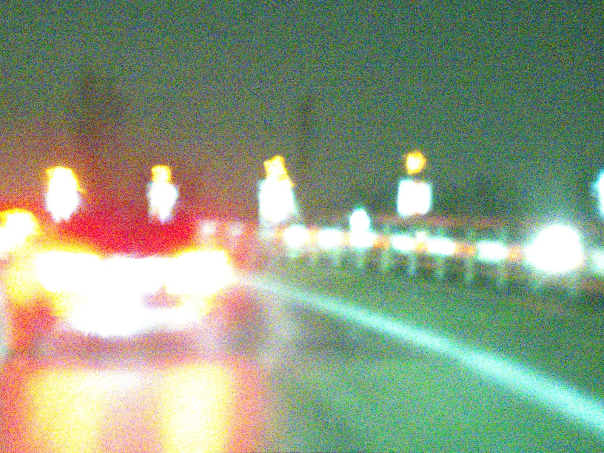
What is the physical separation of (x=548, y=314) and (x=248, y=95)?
17410 millimetres

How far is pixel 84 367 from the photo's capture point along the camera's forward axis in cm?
1155

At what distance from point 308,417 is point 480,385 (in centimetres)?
200

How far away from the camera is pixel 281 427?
8.23m

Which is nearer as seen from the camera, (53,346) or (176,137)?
(53,346)

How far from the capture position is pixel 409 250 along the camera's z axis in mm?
25040

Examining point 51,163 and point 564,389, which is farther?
point 51,163

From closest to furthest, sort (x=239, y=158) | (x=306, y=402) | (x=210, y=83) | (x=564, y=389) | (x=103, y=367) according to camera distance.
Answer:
1. (x=306, y=402)
2. (x=564, y=389)
3. (x=103, y=367)
4. (x=239, y=158)
5. (x=210, y=83)

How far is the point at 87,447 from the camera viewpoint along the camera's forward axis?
7627 mm

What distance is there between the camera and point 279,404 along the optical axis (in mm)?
9225

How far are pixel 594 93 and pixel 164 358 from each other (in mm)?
8110

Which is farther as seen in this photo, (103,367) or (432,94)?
(432,94)

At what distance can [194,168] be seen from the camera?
39.6 metres

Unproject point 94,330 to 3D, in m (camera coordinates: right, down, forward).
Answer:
(-1.86, 0.92, 11.59)

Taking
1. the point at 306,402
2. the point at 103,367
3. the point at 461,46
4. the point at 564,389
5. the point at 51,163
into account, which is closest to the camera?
the point at 306,402

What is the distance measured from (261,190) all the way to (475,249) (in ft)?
38.4

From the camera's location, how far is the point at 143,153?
129 feet

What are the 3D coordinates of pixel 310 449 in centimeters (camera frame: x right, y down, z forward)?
(5, 131, 763)

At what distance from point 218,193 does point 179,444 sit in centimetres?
3208

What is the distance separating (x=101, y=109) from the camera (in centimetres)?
4647

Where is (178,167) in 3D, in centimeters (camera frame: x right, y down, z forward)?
(-379, -178, 3965)

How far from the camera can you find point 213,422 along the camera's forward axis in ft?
27.7

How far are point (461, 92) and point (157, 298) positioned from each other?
46.5 ft
